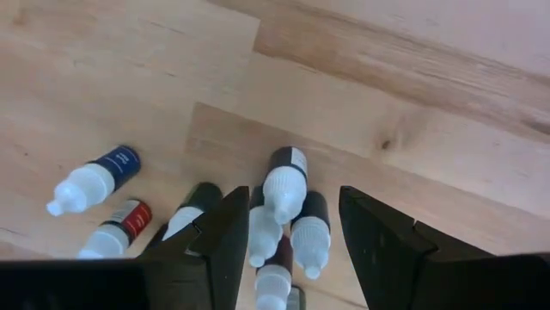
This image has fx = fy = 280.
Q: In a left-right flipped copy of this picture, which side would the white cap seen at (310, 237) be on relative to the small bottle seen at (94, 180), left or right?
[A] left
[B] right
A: [A] left
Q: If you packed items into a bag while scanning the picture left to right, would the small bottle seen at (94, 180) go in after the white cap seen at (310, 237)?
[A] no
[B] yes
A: [A] no
